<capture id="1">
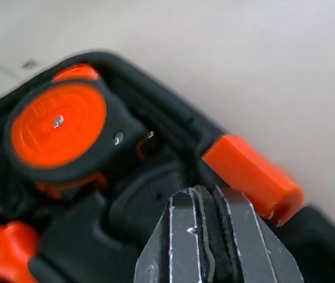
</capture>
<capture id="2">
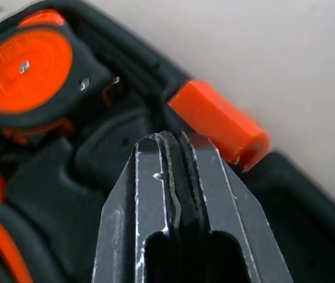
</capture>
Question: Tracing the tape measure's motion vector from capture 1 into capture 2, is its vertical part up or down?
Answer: up

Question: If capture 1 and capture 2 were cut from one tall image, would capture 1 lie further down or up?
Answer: up

